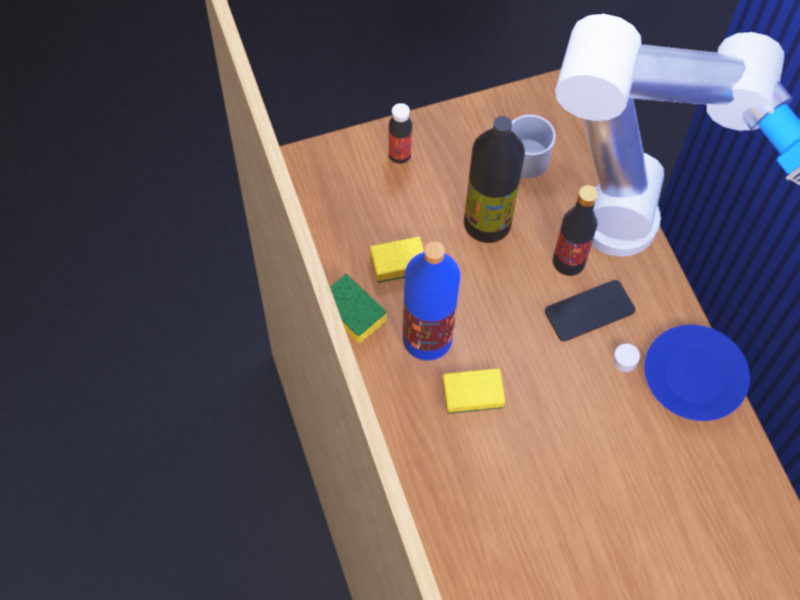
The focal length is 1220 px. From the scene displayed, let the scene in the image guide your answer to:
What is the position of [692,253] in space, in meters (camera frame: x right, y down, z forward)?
(0.718, -0.114, 3.000)

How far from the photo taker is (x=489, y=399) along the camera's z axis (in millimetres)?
2051

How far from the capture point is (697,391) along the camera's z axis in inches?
82.20

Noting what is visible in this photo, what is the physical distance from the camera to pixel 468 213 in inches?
85.58

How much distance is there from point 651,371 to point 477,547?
43.1cm

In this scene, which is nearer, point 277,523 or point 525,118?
point 525,118

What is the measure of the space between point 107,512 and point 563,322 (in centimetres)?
134.6

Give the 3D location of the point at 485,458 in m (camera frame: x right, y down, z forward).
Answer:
(0.142, 0.264, 2.032)

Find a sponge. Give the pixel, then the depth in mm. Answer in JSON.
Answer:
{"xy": [473, 391], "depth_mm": 2057}

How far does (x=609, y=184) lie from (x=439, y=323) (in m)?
0.384

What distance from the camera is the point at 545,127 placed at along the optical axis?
2.261 metres

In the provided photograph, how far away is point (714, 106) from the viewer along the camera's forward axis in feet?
6.629

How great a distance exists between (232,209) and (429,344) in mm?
1396

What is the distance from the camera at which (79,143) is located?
11.164 feet

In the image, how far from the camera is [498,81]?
11.551 feet

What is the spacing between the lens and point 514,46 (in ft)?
11.742

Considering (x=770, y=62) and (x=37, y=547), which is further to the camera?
(x=37, y=547)
